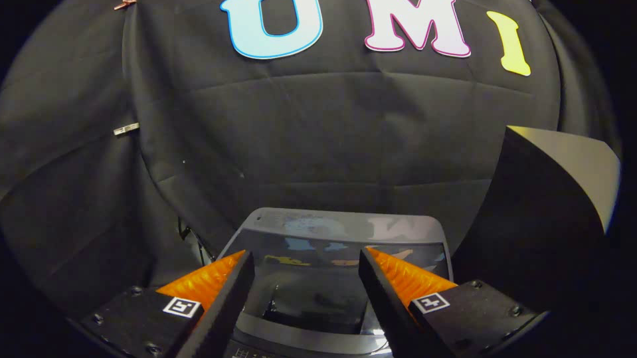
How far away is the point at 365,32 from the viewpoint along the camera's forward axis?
0.481 metres

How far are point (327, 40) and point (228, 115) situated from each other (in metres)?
0.422

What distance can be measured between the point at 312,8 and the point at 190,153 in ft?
2.471

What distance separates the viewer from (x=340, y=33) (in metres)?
0.492

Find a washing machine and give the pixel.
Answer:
[315, 311]

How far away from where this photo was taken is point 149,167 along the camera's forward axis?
0.752 meters

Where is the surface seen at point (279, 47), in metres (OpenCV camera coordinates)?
(-0.110, -0.447, 0.529)

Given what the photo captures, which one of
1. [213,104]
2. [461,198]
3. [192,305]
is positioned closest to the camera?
[192,305]

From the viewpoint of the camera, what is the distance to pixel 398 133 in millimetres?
630

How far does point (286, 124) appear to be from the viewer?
25.84 inches

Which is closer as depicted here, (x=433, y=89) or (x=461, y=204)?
(x=433, y=89)

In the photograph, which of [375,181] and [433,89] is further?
[375,181]

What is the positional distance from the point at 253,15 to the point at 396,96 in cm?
54.1

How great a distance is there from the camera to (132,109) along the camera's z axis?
2.007 feet

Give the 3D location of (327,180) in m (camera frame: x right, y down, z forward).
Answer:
(0.032, 0.008, 0.744)

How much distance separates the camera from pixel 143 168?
2.459 ft

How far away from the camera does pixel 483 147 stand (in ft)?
1.988

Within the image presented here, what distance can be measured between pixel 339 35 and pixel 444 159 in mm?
563
